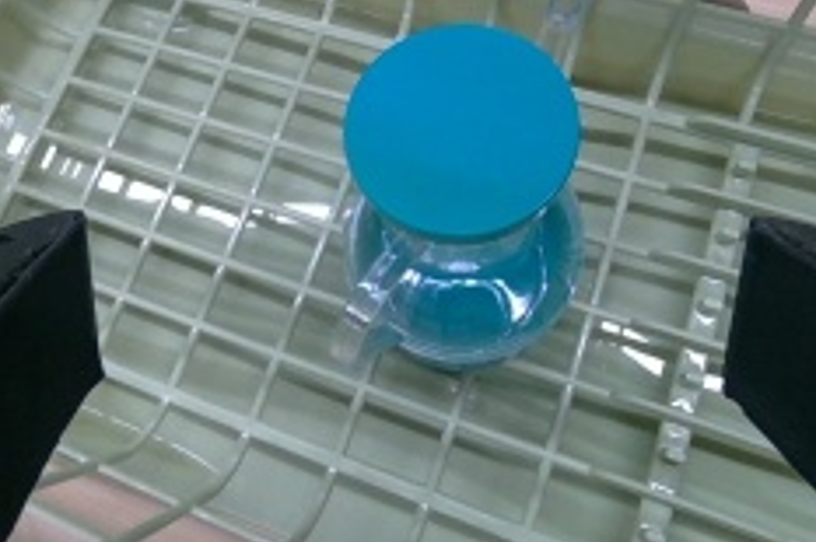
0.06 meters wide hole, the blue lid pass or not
Yes
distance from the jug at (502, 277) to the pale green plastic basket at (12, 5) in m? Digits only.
0.224
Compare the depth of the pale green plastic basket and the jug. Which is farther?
pale green plastic basket
